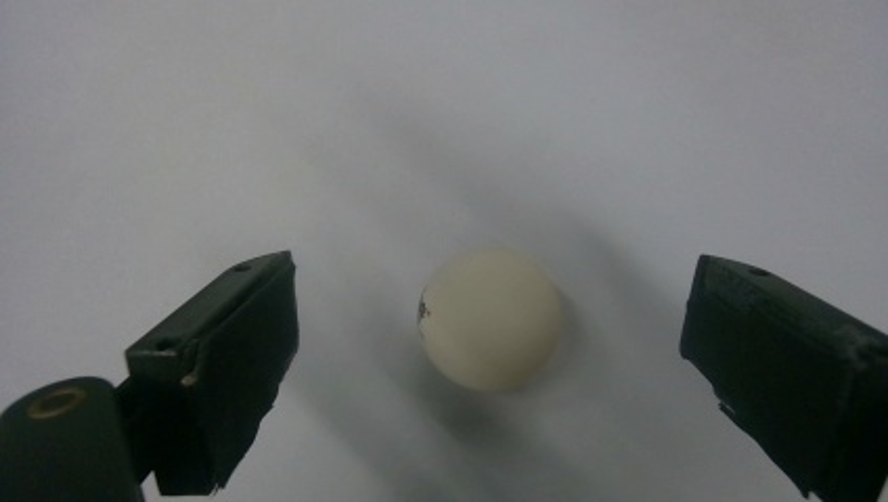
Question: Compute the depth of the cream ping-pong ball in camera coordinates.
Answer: 115 millimetres

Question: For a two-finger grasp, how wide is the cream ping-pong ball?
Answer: 39 millimetres

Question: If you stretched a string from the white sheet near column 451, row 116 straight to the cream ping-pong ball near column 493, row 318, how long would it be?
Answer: 94 millimetres

